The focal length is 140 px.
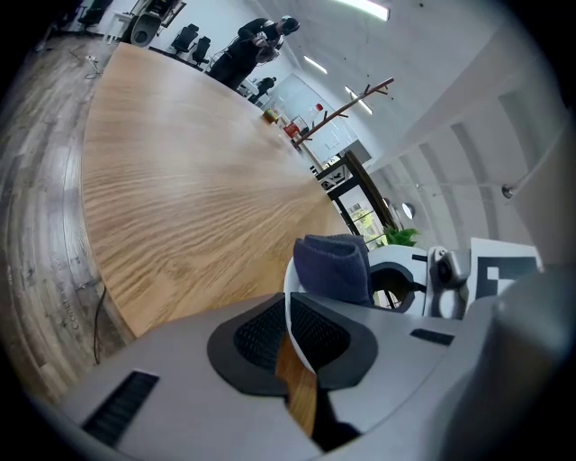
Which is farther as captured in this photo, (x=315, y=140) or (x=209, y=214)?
(x=315, y=140)

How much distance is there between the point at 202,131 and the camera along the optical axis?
135mm

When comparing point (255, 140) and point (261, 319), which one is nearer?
point (261, 319)

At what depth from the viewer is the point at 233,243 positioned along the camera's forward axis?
106 mm

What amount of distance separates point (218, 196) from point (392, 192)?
599.8 cm

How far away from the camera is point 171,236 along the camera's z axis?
68mm

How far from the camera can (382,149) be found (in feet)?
12.479

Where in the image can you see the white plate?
(290,286)

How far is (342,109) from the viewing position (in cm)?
78.0

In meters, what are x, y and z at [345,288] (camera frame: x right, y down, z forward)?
(0.042, 0.045, 0.093)

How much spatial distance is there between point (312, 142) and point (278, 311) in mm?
5679

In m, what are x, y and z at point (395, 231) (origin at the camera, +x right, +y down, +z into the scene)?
(0.443, 0.011, 0.480)

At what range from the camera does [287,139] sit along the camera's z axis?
0.524 m

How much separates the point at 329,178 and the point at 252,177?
0.802m

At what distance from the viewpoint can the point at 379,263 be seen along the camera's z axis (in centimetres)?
12.0

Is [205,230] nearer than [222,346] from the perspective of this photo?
No

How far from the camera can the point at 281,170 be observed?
0.293 m

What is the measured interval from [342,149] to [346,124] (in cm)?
92.0
